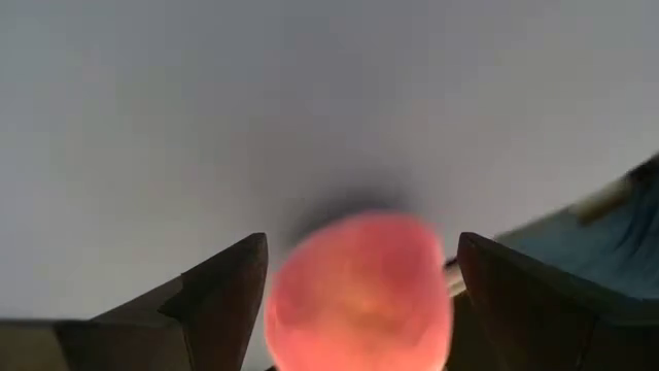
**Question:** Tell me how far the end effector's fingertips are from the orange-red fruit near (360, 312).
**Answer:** 2.6 centimeters

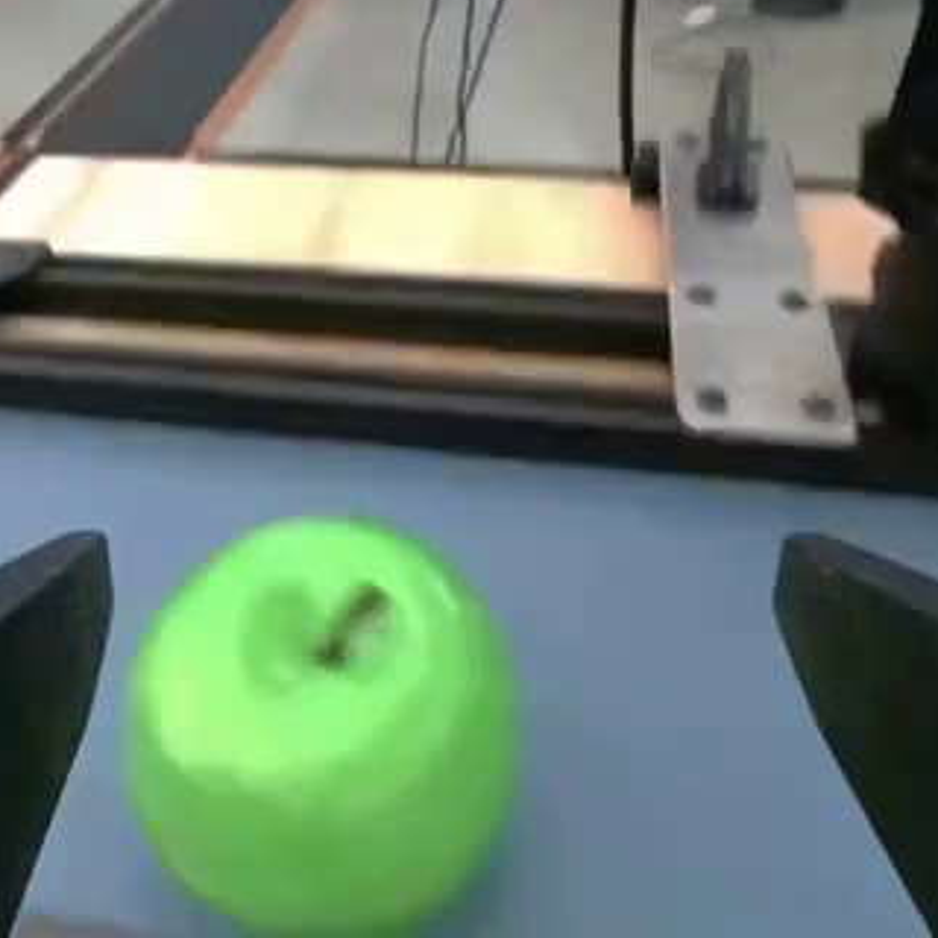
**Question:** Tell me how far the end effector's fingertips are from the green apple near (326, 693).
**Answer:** 6.3 centimeters

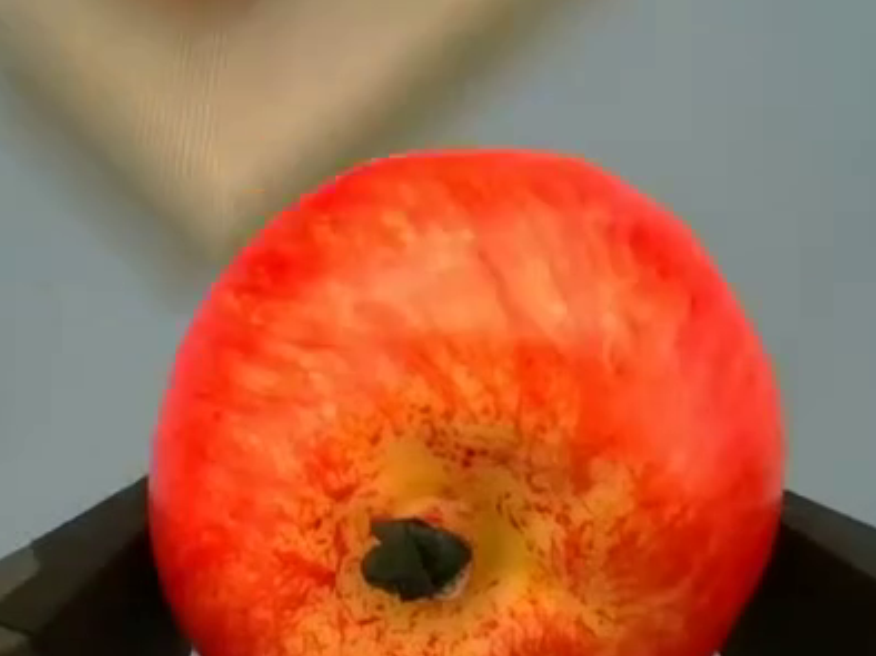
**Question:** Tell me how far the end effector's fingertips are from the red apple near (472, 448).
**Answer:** 4.5 centimeters

